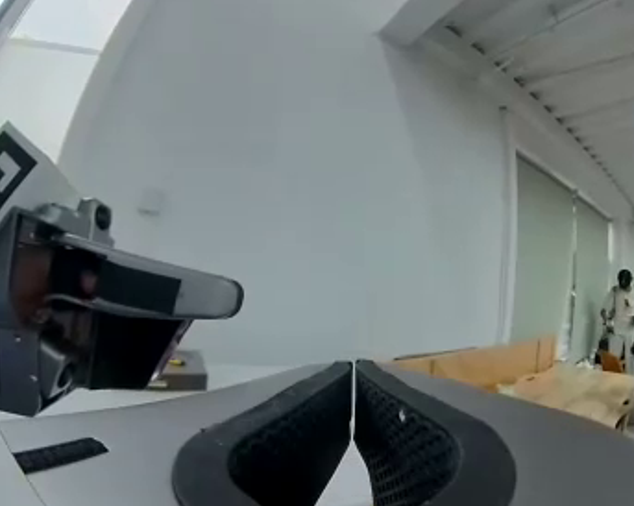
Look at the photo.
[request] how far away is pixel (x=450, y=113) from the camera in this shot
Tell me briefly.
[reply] Close to 141.5 centimeters.
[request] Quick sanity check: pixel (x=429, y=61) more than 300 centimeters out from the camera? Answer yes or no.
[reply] No
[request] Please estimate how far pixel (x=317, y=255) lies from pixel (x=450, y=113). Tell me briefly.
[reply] 118.4 centimeters
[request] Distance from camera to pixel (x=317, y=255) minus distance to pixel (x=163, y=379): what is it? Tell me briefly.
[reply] Pixel (x=317, y=255) sits 51.0 centimeters further back.
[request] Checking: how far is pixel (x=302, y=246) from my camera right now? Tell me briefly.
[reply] Estimated at 110.1 centimeters.
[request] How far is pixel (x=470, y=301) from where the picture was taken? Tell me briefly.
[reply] I'd estimate 147.1 centimeters.
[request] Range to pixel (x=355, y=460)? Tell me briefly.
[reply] It's 44.0 centimeters away.
